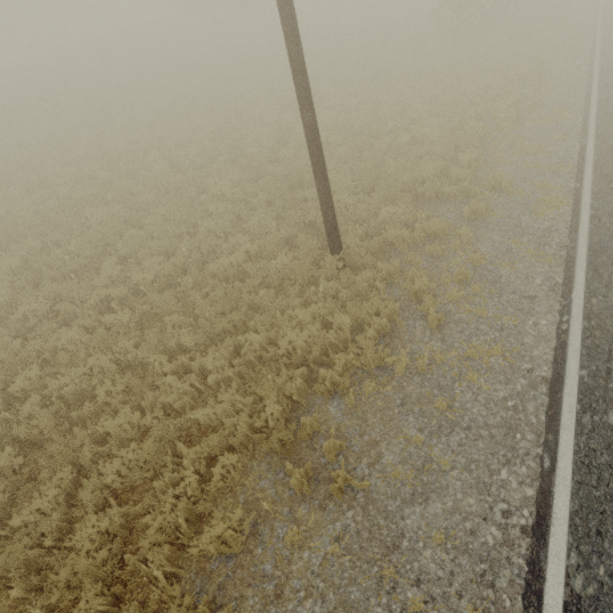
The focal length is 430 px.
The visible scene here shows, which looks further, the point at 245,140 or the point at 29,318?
the point at 245,140

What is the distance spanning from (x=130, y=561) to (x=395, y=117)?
14172mm

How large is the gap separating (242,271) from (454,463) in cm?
603

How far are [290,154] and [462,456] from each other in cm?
1031

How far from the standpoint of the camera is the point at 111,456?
6.46 metres

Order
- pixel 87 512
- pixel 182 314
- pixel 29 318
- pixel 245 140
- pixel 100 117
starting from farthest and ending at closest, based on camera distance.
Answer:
pixel 100 117 > pixel 245 140 > pixel 29 318 > pixel 182 314 > pixel 87 512

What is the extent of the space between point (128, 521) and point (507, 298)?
687cm

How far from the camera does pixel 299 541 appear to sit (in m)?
5.33

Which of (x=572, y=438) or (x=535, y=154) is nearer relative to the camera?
(x=572, y=438)

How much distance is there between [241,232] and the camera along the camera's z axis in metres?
11.4

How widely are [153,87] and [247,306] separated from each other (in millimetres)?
21586

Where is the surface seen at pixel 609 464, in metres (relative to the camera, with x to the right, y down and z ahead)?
(3.67, 1.90, 4.93)

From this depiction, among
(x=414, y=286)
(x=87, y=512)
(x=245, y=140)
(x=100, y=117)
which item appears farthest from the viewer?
(x=100, y=117)

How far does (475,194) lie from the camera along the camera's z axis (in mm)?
10068

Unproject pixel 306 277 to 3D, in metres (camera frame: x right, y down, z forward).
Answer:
(0.03, -0.63, 8.83)

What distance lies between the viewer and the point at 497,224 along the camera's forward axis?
30.0 feet

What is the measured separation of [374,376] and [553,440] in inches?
105

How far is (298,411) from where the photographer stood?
6.81 meters

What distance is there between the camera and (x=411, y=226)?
9835mm

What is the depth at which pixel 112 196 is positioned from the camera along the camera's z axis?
13.6 metres

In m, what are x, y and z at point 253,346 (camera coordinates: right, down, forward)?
(-0.91, 0.68, 7.84)

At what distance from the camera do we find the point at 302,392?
6.99m

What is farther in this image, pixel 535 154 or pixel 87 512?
pixel 535 154
